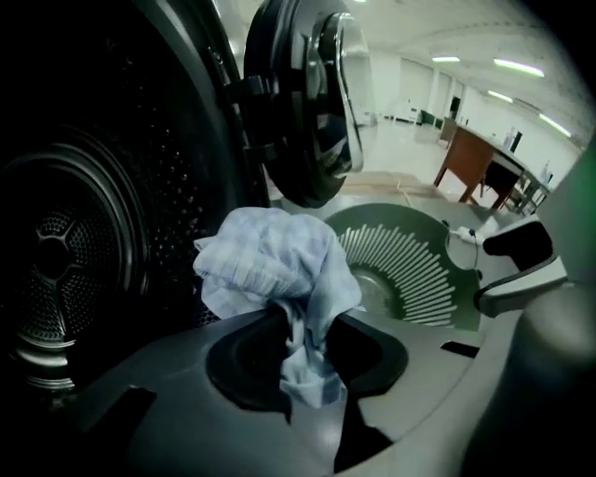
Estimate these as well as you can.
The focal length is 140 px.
**Which would the camera see as farther away: the basket or the spot at column 313, row 165?**
basket

**Which has the larger depth value, the spot at column 360, row 209 or the spot at column 402, row 175?**
spot at column 402, row 175

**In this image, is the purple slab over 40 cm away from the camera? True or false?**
purple slab not found

